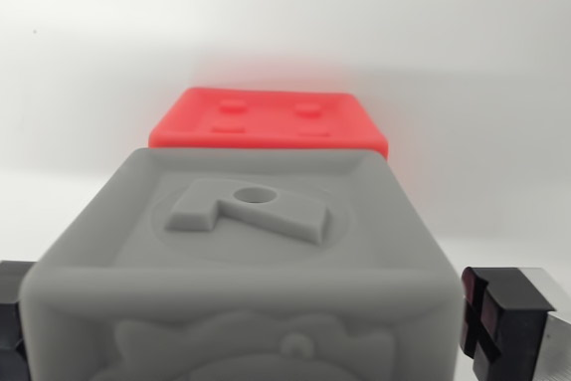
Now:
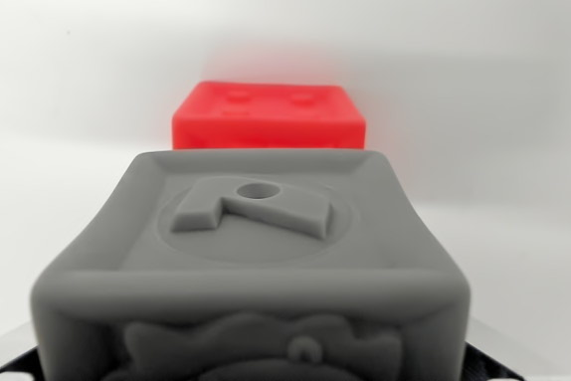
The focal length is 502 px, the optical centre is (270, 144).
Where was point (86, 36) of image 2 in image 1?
[55, 34]
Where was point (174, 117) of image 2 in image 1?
[153, 135]
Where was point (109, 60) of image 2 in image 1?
[83, 62]
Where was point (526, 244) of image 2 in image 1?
[563, 274]
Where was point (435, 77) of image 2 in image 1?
[462, 83]
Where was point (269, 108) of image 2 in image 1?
[268, 123]
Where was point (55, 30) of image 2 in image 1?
[19, 27]
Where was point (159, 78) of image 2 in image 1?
[141, 83]
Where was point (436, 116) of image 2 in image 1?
[462, 129]
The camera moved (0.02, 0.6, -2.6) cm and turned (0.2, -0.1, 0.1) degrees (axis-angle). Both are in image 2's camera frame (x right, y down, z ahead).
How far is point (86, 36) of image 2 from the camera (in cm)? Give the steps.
Same point in image 1: (55, 34)
Lens distortion: small
With the camera's turn undone = (55, 34) rotated by (-0.2, 0.1, -0.1) degrees = (56, 36)
Shift in x = 56 − 86 = -30 px
Pixels from centre = 56 − 270 = -214 px
Depth = (focal length × move right − pixels from centre × move ahead) ÷ shift = (502 × 0.02 − (-214) × (-2.6)) ÷ (-30) = (10.04 − 556.4) ÷ (-30) = -546.36 ÷ (-30) = 18.2 cm
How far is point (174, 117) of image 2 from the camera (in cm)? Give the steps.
Same point in image 1: (153, 135)
Lens distortion: small
With the camera's turn undone = (153, 135) rotated by (-0.2, 0.1, -0.1) degrees = (154, 137)
Shift in x = 154 − 174 = -20 px
Pixels from centre = 154 − 270 = -116 px
Depth = (focal length × move right − pixels from centre × move ahead) ÷ shift = (502 × 0.02 − (-116) × (-2.6)) ÷ (-20) = (10.04 − 301.6) ÷ (-20) = -291.56 ÷ (-20) = 14.6 cm
